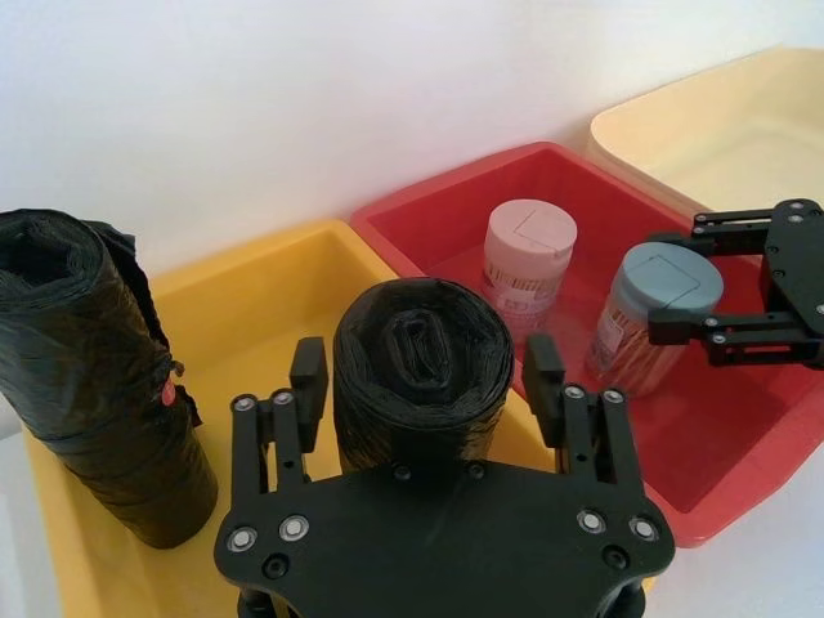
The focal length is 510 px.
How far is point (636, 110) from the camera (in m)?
0.44
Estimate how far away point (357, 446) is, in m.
0.15
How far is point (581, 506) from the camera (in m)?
0.11
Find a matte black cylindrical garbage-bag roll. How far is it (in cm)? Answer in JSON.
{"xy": [421, 344], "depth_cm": 14.0}
